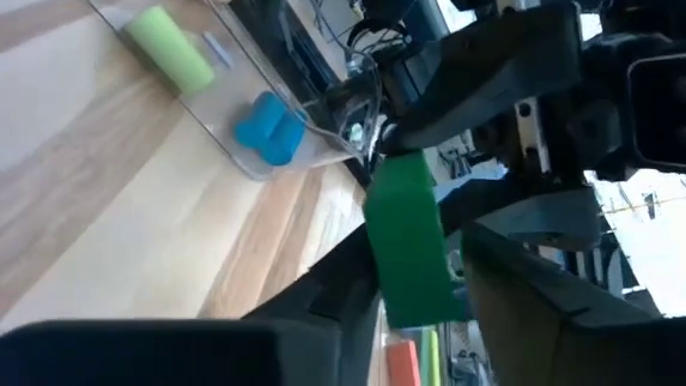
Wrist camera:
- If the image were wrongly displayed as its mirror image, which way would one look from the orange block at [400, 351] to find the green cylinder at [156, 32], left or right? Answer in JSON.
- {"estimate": "right"}
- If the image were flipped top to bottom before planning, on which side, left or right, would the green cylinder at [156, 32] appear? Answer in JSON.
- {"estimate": "left"}
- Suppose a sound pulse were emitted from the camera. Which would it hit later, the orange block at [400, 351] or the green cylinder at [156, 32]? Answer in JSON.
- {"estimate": "the orange block"}
